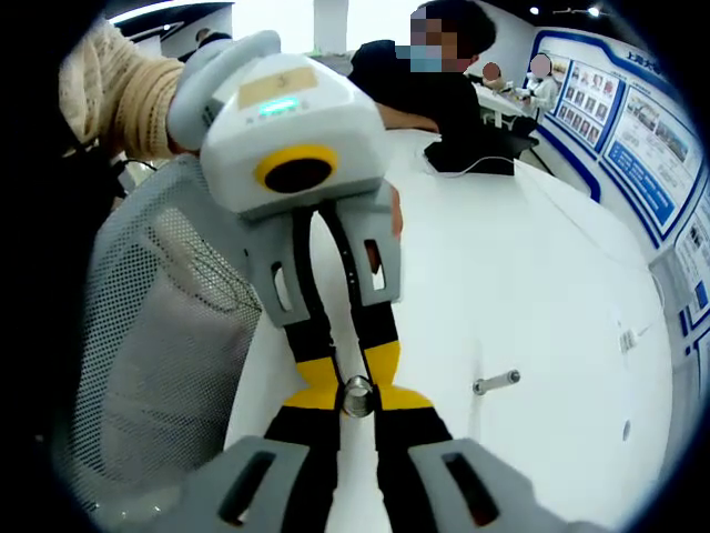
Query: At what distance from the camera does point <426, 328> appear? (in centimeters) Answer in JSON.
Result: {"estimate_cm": 21.8}
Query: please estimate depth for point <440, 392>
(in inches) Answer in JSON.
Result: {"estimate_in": 7.2}
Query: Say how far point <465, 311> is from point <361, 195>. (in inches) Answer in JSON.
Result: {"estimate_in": 7.1}
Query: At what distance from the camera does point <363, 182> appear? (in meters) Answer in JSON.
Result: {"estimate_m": 0.097}
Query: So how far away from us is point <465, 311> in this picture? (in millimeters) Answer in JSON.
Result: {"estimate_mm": 230}
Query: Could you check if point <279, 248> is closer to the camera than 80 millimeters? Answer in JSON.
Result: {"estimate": false}
